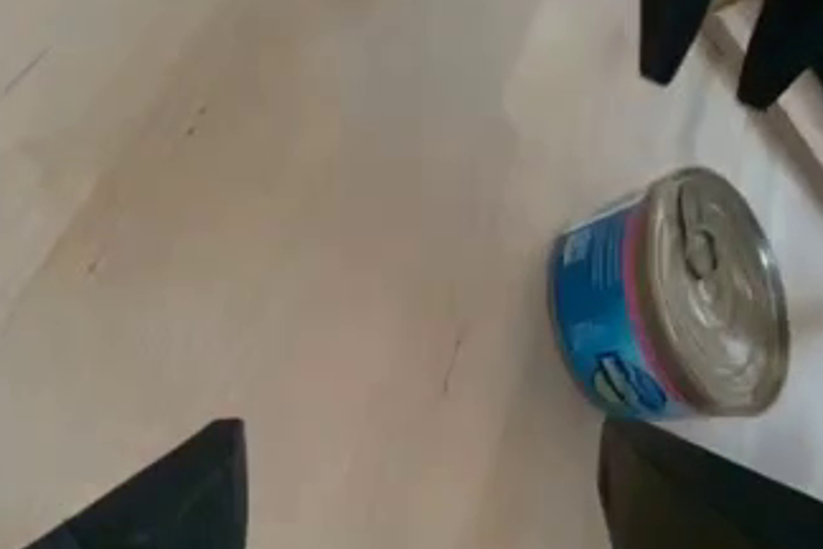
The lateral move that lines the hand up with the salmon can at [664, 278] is 0.091 metres right.
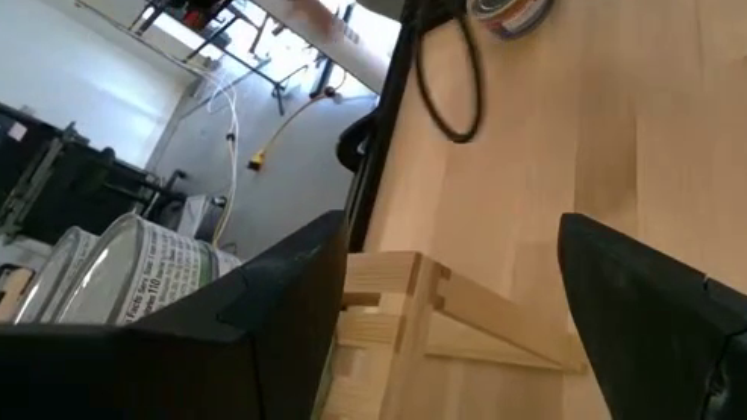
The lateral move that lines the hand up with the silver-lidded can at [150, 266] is 0.103 metres left.
